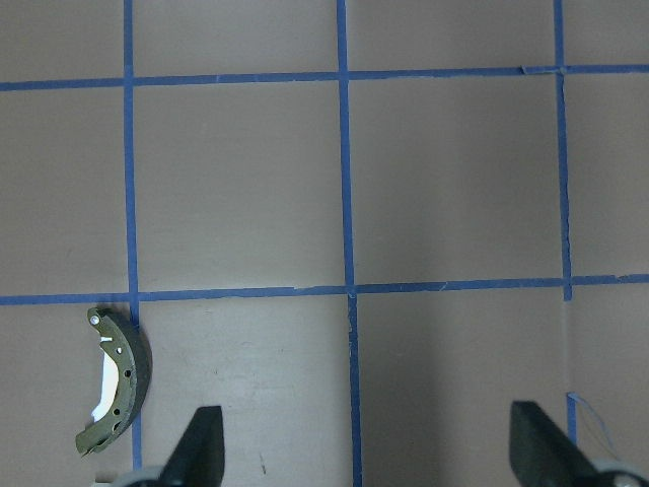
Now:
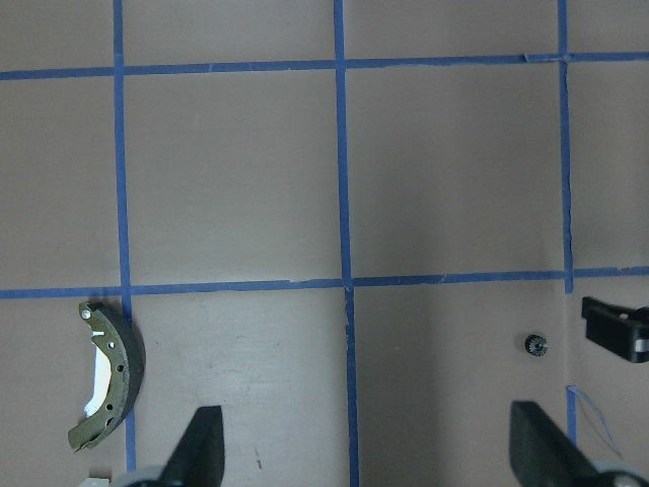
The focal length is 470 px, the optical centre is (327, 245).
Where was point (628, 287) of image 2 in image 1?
[626, 294]
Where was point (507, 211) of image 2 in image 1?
[507, 219]
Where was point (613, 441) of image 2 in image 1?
[613, 447]
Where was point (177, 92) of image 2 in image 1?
[185, 104]
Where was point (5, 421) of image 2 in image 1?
[13, 426]
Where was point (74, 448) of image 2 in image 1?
[81, 453]
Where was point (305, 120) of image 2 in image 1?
[310, 130]
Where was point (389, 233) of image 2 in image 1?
[392, 241]
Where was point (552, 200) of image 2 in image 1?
[551, 209]
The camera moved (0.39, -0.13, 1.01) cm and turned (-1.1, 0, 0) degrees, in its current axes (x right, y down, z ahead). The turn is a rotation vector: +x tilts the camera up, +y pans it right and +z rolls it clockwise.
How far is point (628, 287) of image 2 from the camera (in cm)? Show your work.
Same point in image 1: (626, 294)
Lens distortion: small
Without the rotation = (626, 294) rotated by (1.1, 0, 0) degrees = (625, 285)
Disparity in x = 625 - 628 = -3 px, too small to triangulate
Estimated depth ≈ 49.5 cm
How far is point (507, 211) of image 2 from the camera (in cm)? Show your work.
Same point in image 1: (507, 219)
Lens distortion: small
Without the rotation = (507, 219) rotated by (1.1, 0, 0) degrees = (507, 210)
Disparity in y = 210 - 211 = -1 px, too small to triangulate
Estimated depth ≈ 48.8 cm
